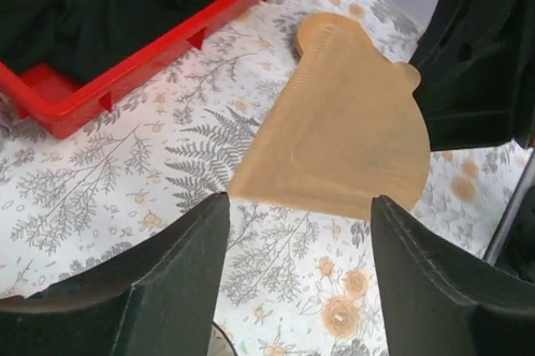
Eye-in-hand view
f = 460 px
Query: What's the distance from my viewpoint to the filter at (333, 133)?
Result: 22.9 cm
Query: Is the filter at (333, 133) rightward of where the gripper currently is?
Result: yes
